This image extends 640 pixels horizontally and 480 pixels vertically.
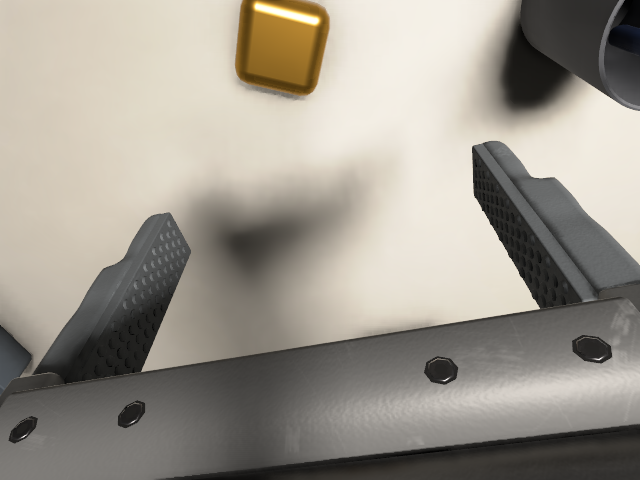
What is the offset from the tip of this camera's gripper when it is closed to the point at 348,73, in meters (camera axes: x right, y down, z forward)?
(0.019, -0.094, 0.113)

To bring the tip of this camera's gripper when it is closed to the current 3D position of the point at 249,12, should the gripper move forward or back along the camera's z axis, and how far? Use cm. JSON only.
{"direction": "forward", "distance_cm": 7.2}

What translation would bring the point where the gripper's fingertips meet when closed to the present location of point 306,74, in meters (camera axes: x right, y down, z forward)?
(-0.008, -0.084, 0.091)

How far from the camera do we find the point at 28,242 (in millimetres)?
351

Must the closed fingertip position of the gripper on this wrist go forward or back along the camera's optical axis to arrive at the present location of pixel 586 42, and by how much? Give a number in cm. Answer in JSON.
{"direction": "forward", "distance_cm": 2.5}

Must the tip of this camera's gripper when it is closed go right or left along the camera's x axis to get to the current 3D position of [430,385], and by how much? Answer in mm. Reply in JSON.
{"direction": "right", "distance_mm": 16}

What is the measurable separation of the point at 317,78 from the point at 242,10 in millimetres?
55

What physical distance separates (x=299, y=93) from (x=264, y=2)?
0.171ft

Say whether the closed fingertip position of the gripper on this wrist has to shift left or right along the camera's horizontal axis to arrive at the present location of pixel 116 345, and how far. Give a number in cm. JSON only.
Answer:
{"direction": "left", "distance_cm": 5.5}

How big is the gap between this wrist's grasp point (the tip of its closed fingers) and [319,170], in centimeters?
16.0

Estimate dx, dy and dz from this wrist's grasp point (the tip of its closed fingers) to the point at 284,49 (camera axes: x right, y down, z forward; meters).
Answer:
(-0.020, -0.095, 0.083)

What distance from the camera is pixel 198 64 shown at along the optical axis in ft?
0.867

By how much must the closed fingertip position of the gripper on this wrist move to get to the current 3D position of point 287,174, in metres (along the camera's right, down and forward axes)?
(-0.024, -0.035, 0.157)

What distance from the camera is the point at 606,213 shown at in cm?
33.1

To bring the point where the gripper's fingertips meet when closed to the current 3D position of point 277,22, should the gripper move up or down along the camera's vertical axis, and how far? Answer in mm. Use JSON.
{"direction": "up", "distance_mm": 106}

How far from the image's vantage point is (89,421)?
0.227 ft

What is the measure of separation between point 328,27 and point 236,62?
0.057 metres

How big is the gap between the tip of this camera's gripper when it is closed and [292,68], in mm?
125

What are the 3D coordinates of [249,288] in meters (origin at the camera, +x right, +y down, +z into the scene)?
(-0.065, 0.045, 0.381)

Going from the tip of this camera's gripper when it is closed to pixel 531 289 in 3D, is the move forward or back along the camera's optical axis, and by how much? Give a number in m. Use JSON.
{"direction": "back", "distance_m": 0.046}
